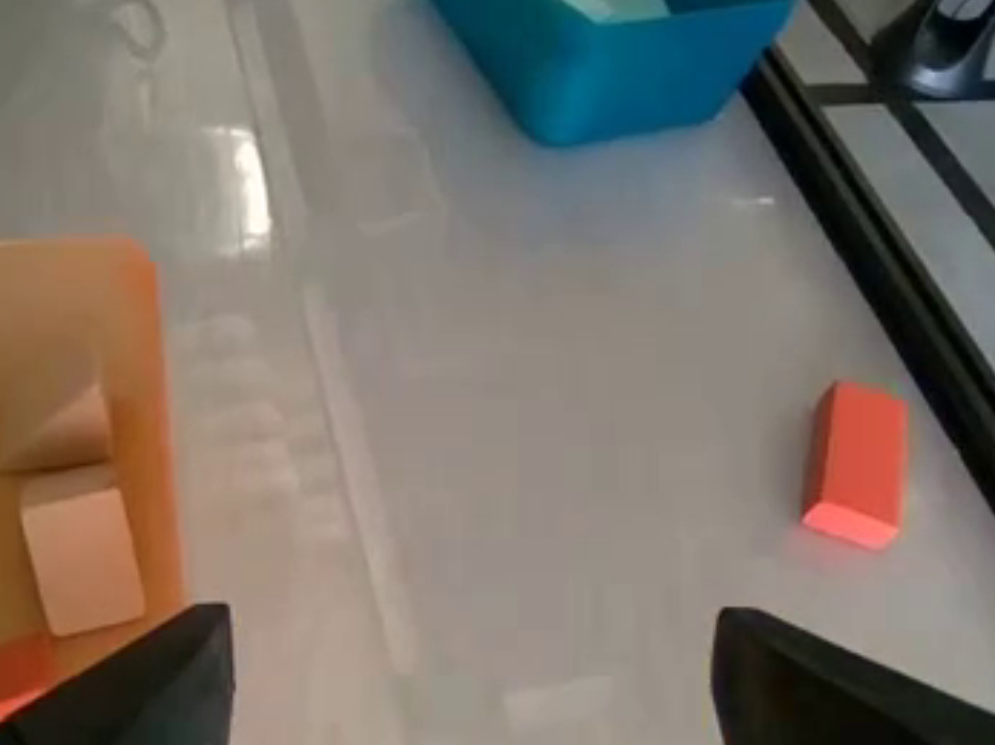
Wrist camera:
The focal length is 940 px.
How long is the tan block seen at (76, 522) physically, in mm? A rough figure will do.
48mm

What is the distance between the orange block seen at (849, 507) and the tan block seen at (76, 522), measured point to point, in mm? A rough figure will do.
262mm

Say the depth of the orange block seen at (849, 507). Use mm. A rough figure will do.
330mm

I need the width of the tan block seen at (76, 522). Use mm. A rough figure will do.
29mm

Set the gripper width for the orange block seen at (849, 507): how wide is it, in mm? A rough figure will do.
34mm

